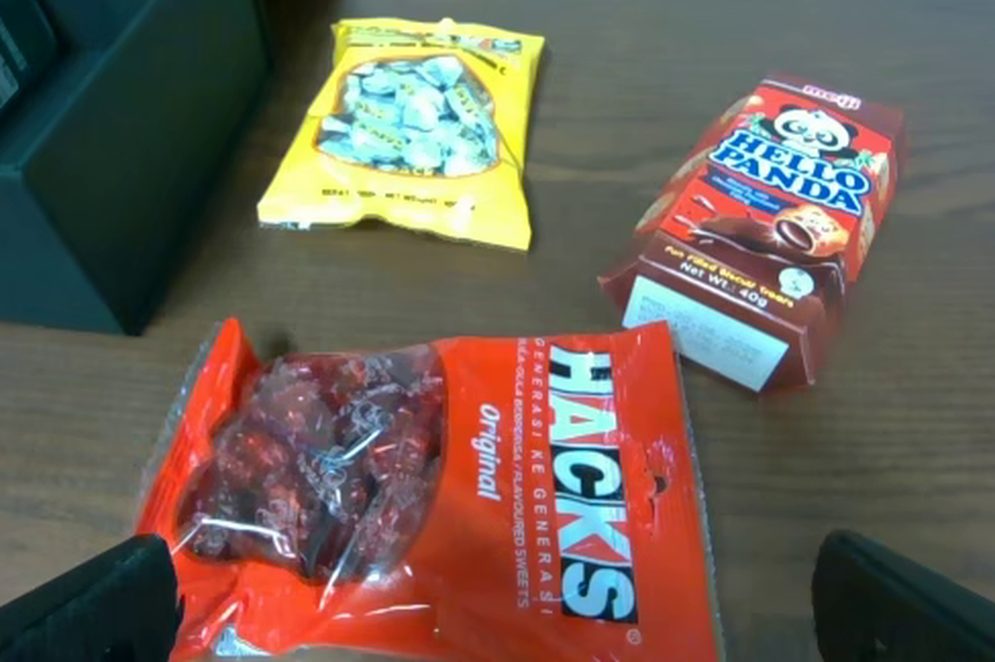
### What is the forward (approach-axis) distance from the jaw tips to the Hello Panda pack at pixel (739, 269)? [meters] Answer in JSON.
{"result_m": 0.139}

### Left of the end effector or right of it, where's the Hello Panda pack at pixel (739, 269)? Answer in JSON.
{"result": "right"}

